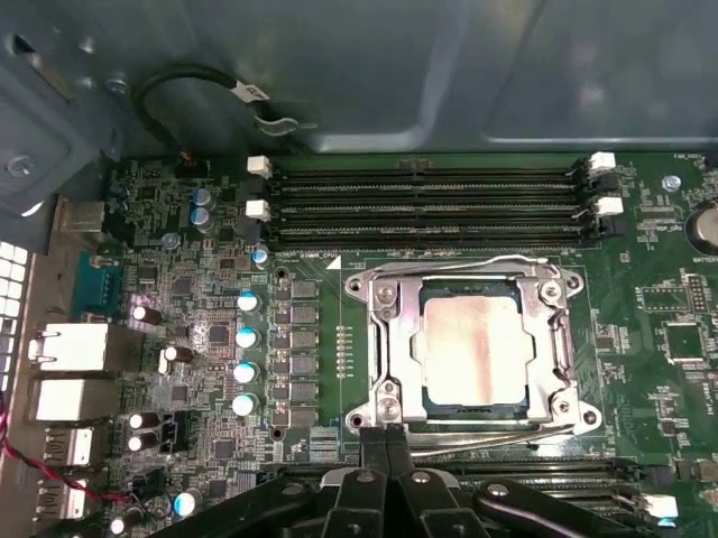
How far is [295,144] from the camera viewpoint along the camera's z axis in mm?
203

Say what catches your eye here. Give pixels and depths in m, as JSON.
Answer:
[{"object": "cpu cover", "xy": [386, 336], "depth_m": 0.182}]

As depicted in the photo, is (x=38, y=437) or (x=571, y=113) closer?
(x=38, y=437)

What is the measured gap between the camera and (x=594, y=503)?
0.167 m

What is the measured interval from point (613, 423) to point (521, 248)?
8.0 cm

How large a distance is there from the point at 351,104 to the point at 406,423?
12.9 cm

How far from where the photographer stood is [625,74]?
15.9 cm

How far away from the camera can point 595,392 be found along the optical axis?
0.182 meters

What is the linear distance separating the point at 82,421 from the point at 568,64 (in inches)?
8.45

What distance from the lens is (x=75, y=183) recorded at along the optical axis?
180 millimetres

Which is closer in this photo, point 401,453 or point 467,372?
point 401,453

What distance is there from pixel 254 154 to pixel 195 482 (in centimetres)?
14.3

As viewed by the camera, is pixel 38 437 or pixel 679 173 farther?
pixel 679 173

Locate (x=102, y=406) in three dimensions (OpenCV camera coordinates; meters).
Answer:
(-0.096, 0.050, 0.167)

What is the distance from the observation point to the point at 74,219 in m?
0.173

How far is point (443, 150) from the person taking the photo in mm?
208

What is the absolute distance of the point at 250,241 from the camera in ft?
0.588

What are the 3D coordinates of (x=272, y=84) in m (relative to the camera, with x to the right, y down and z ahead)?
(-0.032, -0.070, 0.165)
